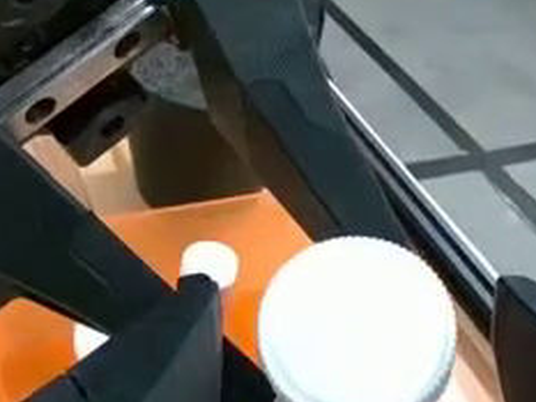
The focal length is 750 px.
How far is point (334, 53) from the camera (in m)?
2.40
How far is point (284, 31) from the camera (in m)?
0.12
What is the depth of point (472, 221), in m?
1.86
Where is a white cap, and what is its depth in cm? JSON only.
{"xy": [357, 318], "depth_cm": 9.6}
